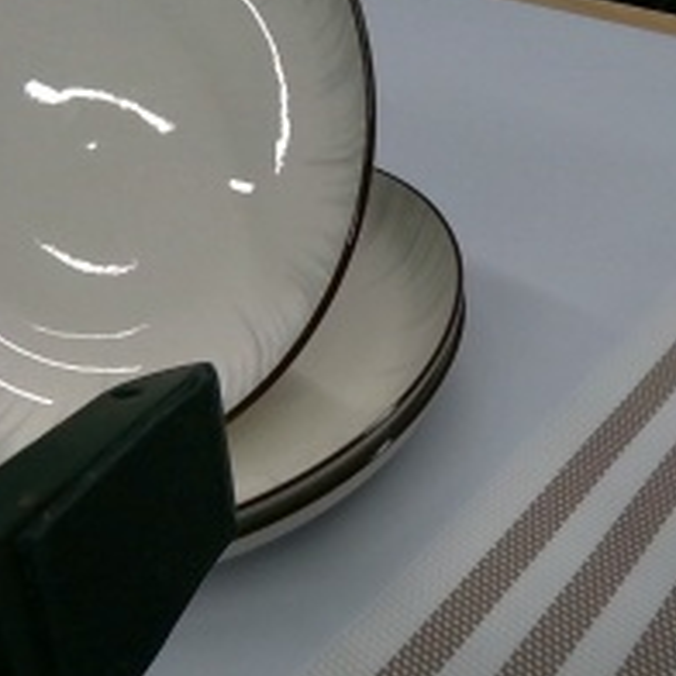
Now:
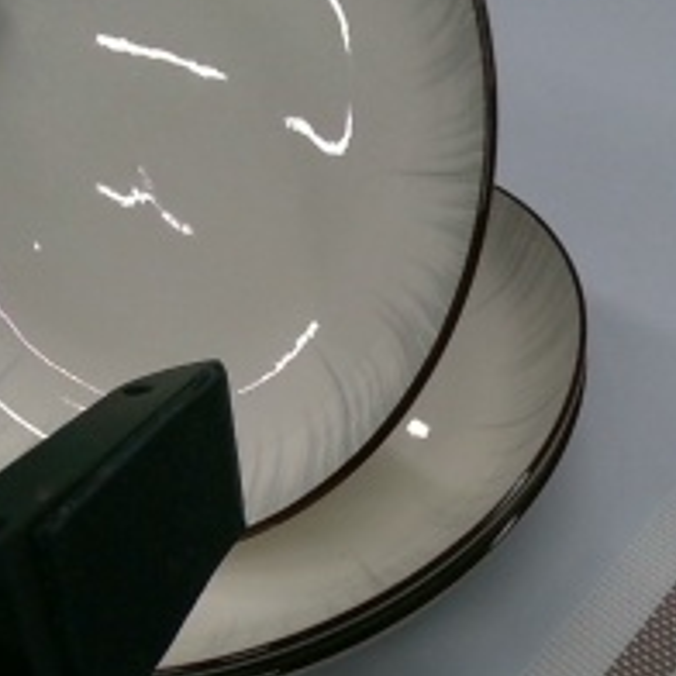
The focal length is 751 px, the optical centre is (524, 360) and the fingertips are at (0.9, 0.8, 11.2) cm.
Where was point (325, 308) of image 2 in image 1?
[242, 271]
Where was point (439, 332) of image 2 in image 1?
[331, 281]
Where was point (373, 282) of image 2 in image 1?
[281, 249]
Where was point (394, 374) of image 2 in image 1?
[298, 320]
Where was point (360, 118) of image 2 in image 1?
[280, 119]
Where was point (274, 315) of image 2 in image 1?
[199, 277]
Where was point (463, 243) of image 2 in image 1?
[350, 211]
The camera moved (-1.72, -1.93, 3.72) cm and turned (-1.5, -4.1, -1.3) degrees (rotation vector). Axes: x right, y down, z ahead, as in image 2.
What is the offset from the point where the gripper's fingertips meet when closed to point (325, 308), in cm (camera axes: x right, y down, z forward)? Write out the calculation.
Same point in image 1: (242, 271)
Lens distortion: small
With the camera's turn undone = (242, 271) rotated by (1.5, 4.1, 1.3) degrees = (303, 248)
Disparity in y = 248 - 308 = -60 px
Pixels from centre = 248 - 360 = -112 px
Depth = (focal length · move down - pixels from centre · move ahead) / disparity = (751 · (-1.93) - (-112) · 3.72) / (-60) = (-1449.43 - (-416.64)) / (-60) = -1032.79 / (-60) = 17.2 cm
Right of the camera = (x - centre x) · depth / focal length = (325 - 524) · 17.2 / 751 = -4.6 cm
Down from the camera = (y - centre y) · depth / focal length = (308 - 360) · 17.2 / 751 = -1.2 cm
Offset = (right, down, depth) - fingertips = (-4.6, -1.2, 17.2) - (0.9, 0.8, 11.2) = (-5.5, -2.0, 6.0) cm
Is that point where the fingertips would close? no
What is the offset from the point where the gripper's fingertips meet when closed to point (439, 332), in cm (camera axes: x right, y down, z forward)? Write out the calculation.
Same point in image 1: (331, 281)
Lens distortion: small
With the camera's turn undone = (331, 281) rotated by (1.5, 4.1, 1.3) degrees = (389, 259)
Disparity in y = 259 - 332 = -73 px
Pixels from centre = 259 - 360 = -101 px
Depth = (focal length · move down - pixels from centre · move ahead) / disparity = (751 · (-1.93) - (-101) · 3.72) / (-73) = (-1449.43 - (-375.72)) / (-73) = -1073.71 / (-73) = 14.7 cm
Right of the camera = (x - centre x) · depth / focal length = (439 - 524) · 14.7 / 751 = -1.7 cm
Down from the camera = (y - centre y) · depth / focal length = (332 - 360) · 14.7 / 751 = -0.5 cm
Offset = (right, down, depth) - fingertips = (-1.7, -0.5, 14.7) - (0.9, 0.8, 11.2) = (-2.6, -1.3, 3.5) cm
Is that point where the fingertips would close? no
